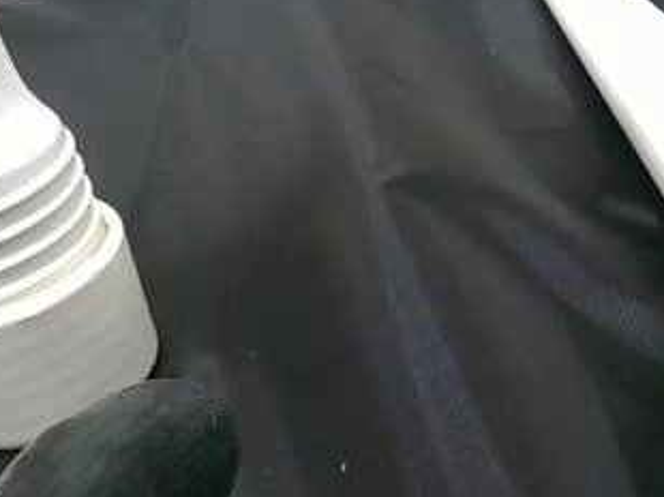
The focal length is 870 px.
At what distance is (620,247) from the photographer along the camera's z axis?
0.778ft

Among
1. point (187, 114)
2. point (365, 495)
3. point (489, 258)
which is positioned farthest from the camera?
point (187, 114)

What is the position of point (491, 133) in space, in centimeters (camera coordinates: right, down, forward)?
(5.6, -4.0, 30.3)

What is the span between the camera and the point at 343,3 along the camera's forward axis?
17.30 inches

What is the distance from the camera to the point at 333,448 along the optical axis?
0.195 metres

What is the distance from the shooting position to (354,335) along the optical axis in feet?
0.743

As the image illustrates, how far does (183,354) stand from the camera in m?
0.237

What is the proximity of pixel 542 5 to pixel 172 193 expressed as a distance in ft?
0.684

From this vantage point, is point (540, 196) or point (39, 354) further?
point (540, 196)

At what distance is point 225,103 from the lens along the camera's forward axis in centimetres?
36.5

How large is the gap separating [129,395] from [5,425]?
0.393ft

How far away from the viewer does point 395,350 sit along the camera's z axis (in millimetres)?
218

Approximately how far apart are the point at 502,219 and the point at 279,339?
0.076 m

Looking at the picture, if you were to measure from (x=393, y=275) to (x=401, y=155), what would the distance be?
0.213ft

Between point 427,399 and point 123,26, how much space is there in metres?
0.329

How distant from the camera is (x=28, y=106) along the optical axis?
7.50 inches

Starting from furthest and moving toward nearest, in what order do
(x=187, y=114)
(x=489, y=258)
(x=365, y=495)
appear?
(x=187, y=114) → (x=489, y=258) → (x=365, y=495)

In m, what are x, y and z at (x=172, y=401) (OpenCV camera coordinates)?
(-0.017, 0.017, 0.094)

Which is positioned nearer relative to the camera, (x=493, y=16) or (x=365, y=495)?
(x=365, y=495)

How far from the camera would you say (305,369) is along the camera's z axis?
0.722 ft

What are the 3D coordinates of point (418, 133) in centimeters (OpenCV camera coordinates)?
(3.1, -4.0, 30.5)

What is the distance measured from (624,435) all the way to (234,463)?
114mm

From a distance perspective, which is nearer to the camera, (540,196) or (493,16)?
(540,196)
